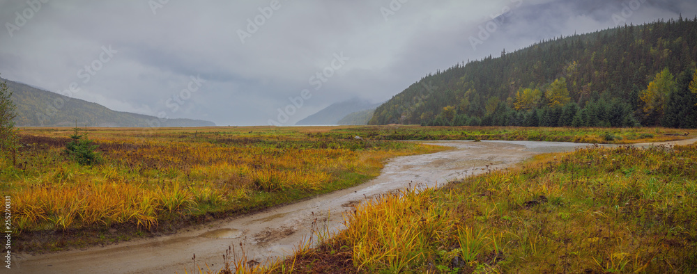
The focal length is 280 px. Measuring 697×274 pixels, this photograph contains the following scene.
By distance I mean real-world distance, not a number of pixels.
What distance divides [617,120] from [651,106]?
17566mm

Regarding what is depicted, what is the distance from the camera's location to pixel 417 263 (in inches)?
197

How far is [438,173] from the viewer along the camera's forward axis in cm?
1644

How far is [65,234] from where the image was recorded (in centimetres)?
657

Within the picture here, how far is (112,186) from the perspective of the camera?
9.05 metres

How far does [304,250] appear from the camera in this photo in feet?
18.6

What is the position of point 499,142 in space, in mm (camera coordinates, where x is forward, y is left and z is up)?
(41812, -22583, -887)

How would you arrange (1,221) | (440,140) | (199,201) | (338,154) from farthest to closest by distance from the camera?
(440,140), (338,154), (199,201), (1,221)

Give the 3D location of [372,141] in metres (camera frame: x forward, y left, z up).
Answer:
(38.62, -3.32, -0.63)

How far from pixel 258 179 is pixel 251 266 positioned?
6.73 meters

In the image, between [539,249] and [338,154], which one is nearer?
[539,249]

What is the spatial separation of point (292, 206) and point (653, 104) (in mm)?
106420

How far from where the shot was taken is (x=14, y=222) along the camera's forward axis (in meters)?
6.41

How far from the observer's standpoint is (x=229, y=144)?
32.8 meters

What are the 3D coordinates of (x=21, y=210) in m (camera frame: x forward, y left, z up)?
(6.78, 7.93, -1.78)

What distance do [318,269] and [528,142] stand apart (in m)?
44.3

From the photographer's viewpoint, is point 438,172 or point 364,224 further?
point 438,172

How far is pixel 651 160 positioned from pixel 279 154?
69.1ft

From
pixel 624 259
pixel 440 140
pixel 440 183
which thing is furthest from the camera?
pixel 440 140

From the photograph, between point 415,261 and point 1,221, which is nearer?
point 415,261

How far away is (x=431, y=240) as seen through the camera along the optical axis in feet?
19.3

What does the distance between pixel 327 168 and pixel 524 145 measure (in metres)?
30.2

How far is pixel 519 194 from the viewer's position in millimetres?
8555
